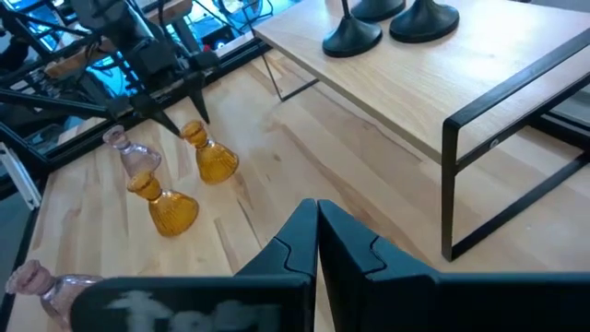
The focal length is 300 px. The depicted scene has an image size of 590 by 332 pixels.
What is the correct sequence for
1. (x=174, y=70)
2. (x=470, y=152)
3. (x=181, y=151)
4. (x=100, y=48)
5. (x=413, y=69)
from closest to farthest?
1. (x=470, y=152)
2. (x=413, y=69)
3. (x=174, y=70)
4. (x=181, y=151)
5. (x=100, y=48)

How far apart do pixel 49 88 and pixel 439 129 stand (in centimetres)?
195.9

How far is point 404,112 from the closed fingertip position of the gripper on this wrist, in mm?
162

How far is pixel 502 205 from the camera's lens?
31.1cm

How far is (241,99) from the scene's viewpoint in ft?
2.089

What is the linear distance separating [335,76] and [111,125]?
2.052 feet

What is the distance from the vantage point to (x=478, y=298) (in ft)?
0.112

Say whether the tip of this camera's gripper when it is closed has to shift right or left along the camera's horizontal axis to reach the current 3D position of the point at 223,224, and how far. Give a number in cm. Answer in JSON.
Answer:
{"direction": "left", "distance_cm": 10.9}

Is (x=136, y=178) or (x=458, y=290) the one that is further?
(x=136, y=178)

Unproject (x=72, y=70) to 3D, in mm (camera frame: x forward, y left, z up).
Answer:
(1472, 1105, 462)

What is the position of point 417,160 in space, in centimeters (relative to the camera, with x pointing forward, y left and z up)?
(38.6, -15.8, 0.5)

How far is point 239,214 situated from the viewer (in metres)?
0.420

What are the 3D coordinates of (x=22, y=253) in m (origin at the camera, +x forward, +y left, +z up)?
(0.515, 0.473, -0.156)

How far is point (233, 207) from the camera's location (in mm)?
431

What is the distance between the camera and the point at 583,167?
1.022 ft

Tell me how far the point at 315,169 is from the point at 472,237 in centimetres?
21.0

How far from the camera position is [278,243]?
0.072 meters

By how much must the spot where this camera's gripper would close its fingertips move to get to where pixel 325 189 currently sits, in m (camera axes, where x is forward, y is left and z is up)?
(0.291, -0.031, -0.016)

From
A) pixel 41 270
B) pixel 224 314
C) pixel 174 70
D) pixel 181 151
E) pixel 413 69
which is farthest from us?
pixel 181 151

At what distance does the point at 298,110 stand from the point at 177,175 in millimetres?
243

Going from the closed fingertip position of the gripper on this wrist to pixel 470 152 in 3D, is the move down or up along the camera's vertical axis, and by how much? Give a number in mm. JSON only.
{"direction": "up", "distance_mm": 26}

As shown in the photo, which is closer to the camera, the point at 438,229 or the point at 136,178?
the point at 438,229

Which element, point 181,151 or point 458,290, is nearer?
point 458,290

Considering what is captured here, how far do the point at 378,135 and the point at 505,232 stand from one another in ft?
0.660

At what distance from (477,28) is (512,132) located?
0.136 m

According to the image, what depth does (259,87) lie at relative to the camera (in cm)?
64.6

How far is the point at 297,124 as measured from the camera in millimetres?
515
